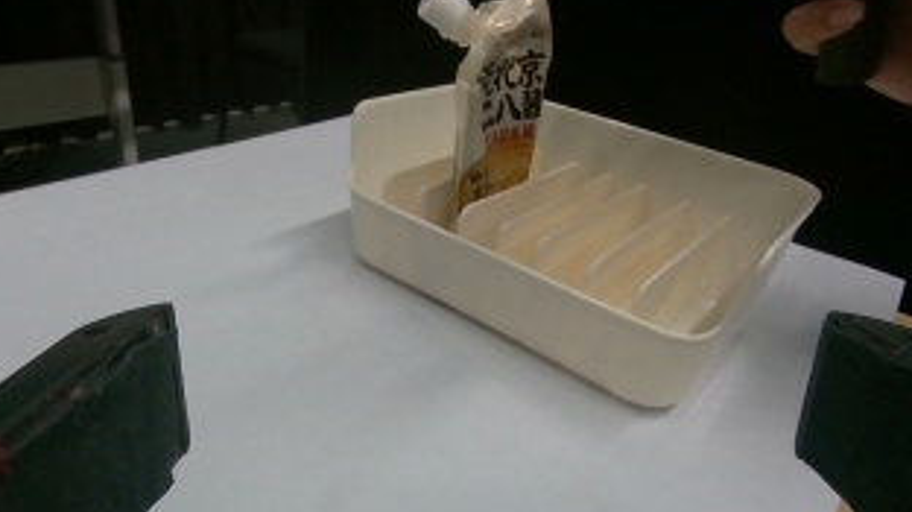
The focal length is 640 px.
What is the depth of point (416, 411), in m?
0.290
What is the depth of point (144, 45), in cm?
209.1
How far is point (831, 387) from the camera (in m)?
0.083
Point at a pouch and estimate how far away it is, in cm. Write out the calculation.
Position in the image: (492, 83)
Endpoints: (482, 4), (514, 183)
Apparent size = sqrt((514 - 482)^2 + (183 - 4)^2) = 182 px
Real size: about 9.5 cm
Distance = focal length * real size / apparent size = 640 * 9.5 / 182 = 33.4 cm
